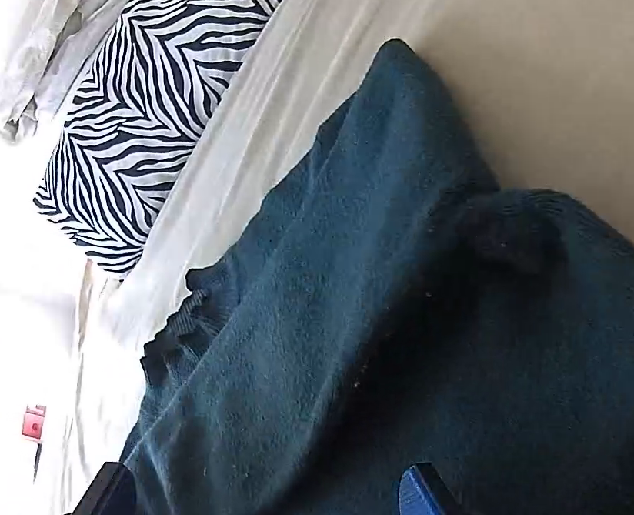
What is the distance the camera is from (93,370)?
31.27 inches

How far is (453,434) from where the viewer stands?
0.129 m

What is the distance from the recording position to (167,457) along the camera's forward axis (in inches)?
10.51

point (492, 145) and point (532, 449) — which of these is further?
point (492, 145)

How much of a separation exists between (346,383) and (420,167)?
0.082m

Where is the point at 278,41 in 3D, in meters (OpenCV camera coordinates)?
(-0.036, -0.239, 0.485)

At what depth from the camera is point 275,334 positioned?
8.89 inches

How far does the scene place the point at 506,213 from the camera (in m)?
0.132

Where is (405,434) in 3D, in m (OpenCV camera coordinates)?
(0.030, 0.056, 0.145)

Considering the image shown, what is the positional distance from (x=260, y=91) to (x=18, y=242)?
6.628 ft

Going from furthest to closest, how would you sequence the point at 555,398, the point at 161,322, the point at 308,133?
1. the point at 161,322
2. the point at 308,133
3. the point at 555,398

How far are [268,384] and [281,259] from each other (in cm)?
6.5

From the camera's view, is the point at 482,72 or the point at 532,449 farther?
the point at 482,72

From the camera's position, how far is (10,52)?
58.92 inches

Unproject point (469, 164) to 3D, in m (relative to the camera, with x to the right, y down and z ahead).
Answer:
(0.052, -0.033, 0.156)

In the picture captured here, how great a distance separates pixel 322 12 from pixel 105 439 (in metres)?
0.560

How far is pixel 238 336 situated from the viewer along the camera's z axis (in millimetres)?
259

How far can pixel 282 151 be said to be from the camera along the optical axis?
1.150 feet

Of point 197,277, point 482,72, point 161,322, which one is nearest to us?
point 482,72

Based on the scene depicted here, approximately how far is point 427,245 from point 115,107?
726 millimetres

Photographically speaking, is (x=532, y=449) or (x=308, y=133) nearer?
(x=532, y=449)

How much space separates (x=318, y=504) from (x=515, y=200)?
0.433 ft

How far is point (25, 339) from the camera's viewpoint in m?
1.943
